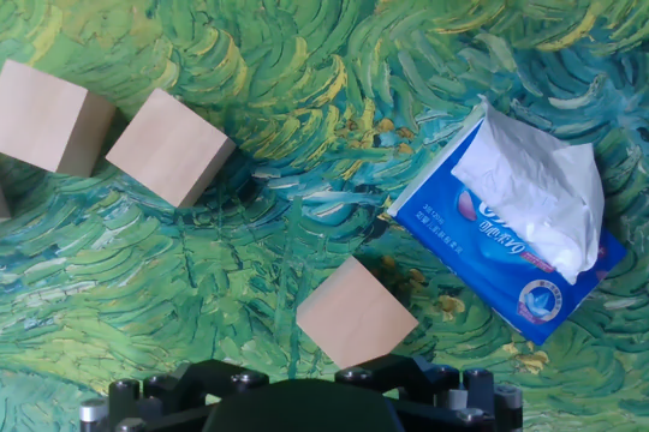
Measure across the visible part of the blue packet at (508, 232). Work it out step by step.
True size ≈ 14.2 cm
Edge pixels: (432, 162), (582, 299)
Apparent size = √((582 − 432)² + (299 − 162)²) = 203 px
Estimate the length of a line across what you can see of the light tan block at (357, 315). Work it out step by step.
True size ≈ 6.0 cm
Edge pixels: (323, 350), (385, 288)
Apparent size = √((385 − 323)² + (350 − 288)²) = 88 px
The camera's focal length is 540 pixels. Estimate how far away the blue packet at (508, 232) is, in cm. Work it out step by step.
Distance from the camera = focal length × true size / apparent size = 540 × 14.2 / 203 = 37.8 cm
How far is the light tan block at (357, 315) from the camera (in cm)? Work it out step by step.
Distance from the camera = focal length × true size / apparent size = 540 × 6.0 / 88 = 36.8 cm
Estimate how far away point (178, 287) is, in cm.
42.3
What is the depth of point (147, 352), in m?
0.422
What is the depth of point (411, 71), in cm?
42.7
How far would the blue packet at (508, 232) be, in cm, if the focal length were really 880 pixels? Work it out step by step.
Distance from the camera = focal length × true size / apparent size = 880 × 14.2 / 203 = 61.6 cm
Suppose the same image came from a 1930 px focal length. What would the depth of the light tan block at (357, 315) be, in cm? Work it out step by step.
Distance from the camera = focal length × true size / apparent size = 1930 × 6.0 / 88 = 131.6 cm
